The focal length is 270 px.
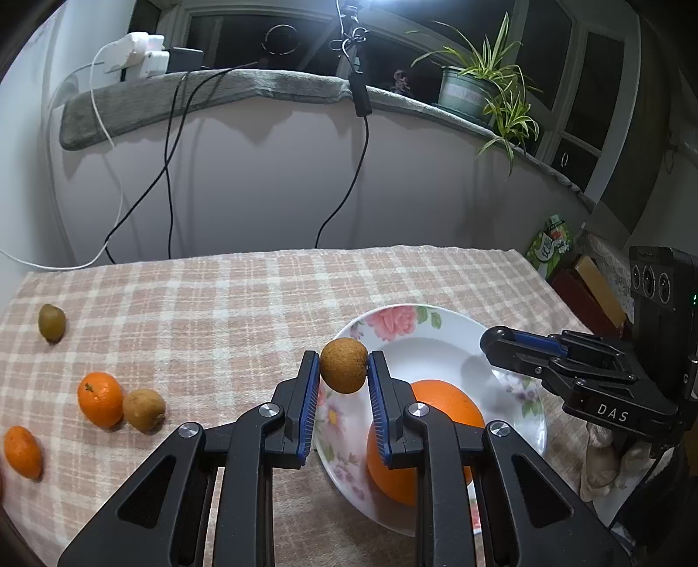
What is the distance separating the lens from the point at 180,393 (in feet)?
0.485

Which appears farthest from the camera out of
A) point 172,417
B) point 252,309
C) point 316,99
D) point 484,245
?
point 484,245

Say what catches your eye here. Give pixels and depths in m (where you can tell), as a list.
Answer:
- worktop [227, 305]: 0.213 m
- small brown fruit [343, 365]: 0.117 m
- green-brown fruit [53, 323]

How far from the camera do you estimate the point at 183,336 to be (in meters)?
0.180

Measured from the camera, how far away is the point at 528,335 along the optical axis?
0.159m

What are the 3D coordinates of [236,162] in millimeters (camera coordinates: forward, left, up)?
(327, 151, 181)

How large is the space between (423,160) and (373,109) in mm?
137

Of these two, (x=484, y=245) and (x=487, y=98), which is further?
(x=484, y=245)

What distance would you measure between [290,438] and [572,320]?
0.457 metres

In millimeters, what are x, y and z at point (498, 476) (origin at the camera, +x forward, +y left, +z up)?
(48, -40, -48)

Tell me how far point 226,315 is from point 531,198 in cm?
76.3

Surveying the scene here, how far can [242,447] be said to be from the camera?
61 mm

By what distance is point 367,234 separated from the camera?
49.9cm

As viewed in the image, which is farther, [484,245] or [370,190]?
[484,245]

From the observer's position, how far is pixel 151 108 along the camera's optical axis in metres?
0.216

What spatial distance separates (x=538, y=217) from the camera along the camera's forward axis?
640 mm

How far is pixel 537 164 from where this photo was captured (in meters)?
0.486

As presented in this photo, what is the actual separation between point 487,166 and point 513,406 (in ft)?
1.611
